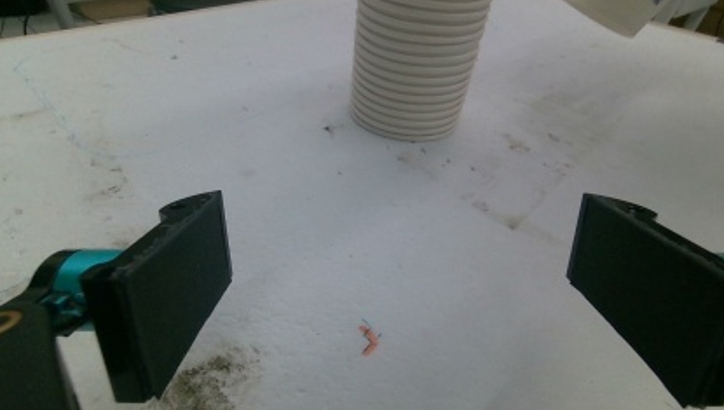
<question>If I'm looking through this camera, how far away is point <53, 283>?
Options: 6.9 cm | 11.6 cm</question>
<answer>6.9 cm</answer>
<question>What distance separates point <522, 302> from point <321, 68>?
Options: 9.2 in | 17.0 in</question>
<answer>9.2 in</answer>
